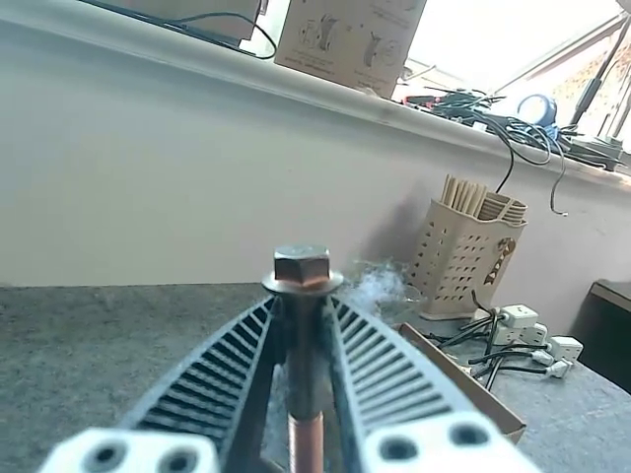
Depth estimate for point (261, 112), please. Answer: Roughly 50 cm from the viewpoint.
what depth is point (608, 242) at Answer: Maybe 105 cm.
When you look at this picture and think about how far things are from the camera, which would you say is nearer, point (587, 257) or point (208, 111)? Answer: Point (208, 111), it seems.
